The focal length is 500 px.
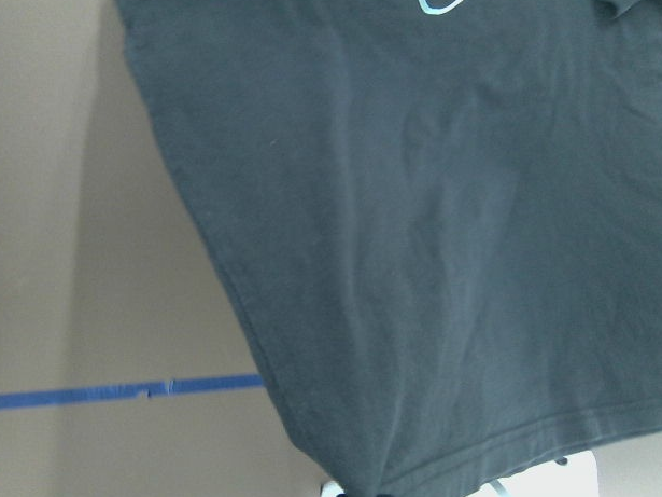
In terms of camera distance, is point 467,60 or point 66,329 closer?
point 66,329

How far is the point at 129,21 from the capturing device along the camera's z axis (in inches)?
13.61

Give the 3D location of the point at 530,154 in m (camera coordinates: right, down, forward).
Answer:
(0.173, -0.082, 0.437)

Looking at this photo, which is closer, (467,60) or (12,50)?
(12,50)

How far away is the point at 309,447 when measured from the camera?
193mm

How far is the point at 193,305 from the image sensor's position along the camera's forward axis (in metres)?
0.358

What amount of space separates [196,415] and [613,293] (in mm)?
359

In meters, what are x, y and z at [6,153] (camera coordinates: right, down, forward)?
(-0.219, -0.064, 0.338)

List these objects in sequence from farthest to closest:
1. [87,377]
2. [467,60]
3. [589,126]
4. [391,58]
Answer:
[589,126] → [467,60] → [391,58] → [87,377]

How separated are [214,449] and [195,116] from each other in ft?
0.743

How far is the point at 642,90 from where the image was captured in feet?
1.662

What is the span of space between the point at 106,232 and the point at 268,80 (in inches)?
6.02

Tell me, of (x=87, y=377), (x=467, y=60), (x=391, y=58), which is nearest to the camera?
(x=87, y=377)

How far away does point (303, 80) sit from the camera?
34.3 cm

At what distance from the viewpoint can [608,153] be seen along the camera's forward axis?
476 millimetres

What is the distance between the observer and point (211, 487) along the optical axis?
1.139ft

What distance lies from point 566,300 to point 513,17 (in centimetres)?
25.9

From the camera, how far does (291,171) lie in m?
0.313

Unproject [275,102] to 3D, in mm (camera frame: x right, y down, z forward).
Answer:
(-37, -96, 331)

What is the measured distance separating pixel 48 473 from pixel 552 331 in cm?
37.3

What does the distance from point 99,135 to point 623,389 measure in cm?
44.5

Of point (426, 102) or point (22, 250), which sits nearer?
point (22, 250)

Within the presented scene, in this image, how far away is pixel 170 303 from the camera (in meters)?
0.354
